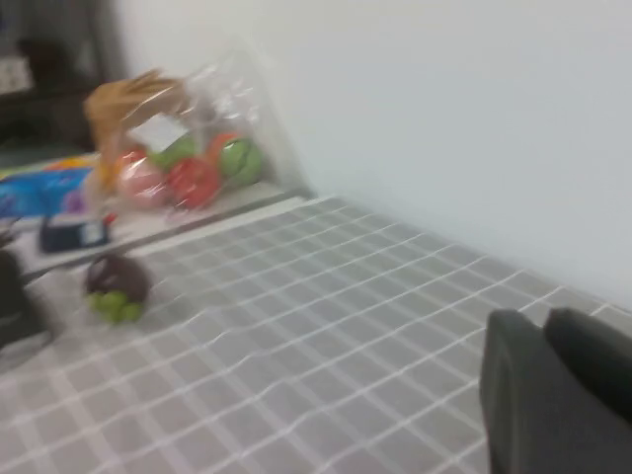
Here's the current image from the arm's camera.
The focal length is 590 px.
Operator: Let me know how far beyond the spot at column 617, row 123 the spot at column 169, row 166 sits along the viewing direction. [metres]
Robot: 0.312
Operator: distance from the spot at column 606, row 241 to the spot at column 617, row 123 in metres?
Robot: 0.115
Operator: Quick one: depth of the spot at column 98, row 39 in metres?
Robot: 1.234
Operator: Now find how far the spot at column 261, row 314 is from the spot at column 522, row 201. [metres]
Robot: 0.295
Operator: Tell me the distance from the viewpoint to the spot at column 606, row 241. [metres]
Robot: 0.572
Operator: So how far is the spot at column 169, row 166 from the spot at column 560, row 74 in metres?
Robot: 0.513
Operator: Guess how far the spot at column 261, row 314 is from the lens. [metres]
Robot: 0.578
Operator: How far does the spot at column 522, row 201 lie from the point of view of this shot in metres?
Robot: 0.625
